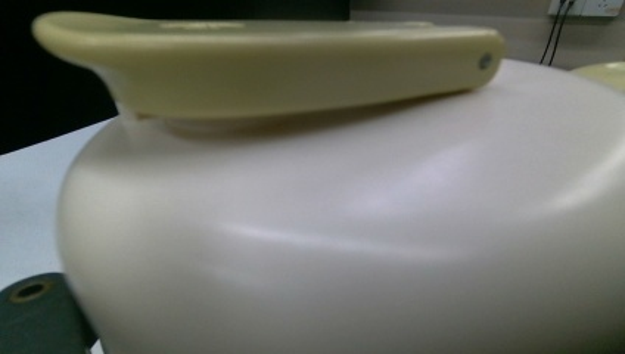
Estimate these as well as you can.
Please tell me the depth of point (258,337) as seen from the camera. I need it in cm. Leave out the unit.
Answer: 4.2
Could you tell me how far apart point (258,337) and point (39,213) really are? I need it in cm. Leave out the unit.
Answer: 27.1
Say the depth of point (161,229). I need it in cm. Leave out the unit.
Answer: 4.9
